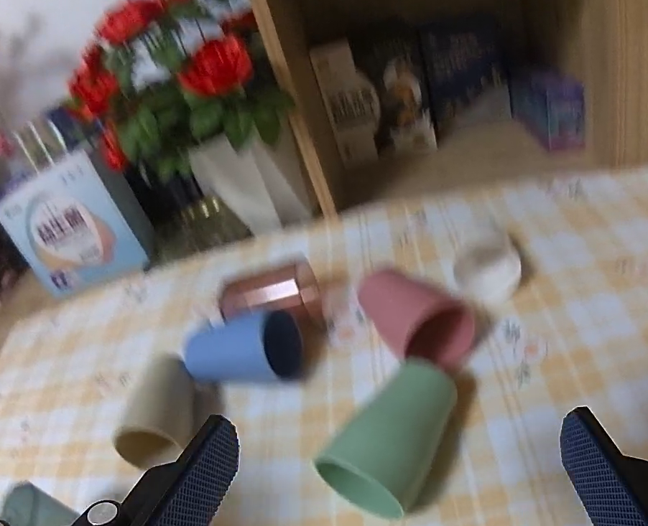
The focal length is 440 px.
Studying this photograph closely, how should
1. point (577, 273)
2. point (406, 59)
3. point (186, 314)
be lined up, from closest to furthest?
point (577, 273), point (186, 314), point (406, 59)

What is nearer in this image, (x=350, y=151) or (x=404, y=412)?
(x=404, y=412)

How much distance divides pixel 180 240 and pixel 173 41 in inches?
16.72

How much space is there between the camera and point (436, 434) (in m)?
0.29

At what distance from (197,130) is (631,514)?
520mm

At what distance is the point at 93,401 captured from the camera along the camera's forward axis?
490mm

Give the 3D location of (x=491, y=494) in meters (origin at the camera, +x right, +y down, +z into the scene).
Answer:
(0.115, 0.165, 0.269)

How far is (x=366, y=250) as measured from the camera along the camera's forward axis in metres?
0.54

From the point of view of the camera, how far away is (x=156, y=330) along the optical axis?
555 mm

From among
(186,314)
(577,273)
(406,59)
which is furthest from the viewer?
(406,59)

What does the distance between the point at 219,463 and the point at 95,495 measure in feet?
1.31

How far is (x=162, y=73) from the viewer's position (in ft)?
1.60

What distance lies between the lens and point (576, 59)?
0.56 meters

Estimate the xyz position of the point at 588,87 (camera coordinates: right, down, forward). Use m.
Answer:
(0.387, -0.279, 0.551)

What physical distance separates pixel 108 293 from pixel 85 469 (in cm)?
33.7

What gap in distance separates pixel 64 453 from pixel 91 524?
1.606ft

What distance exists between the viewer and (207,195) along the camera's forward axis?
0.90m

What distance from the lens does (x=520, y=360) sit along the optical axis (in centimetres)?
35.0

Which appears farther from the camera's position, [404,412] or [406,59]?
[406,59]

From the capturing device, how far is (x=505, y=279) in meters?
0.41

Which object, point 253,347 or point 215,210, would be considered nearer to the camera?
point 253,347

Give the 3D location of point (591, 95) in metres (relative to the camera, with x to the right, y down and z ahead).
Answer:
(0.387, -0.265, 0.546)

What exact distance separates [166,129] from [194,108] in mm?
41
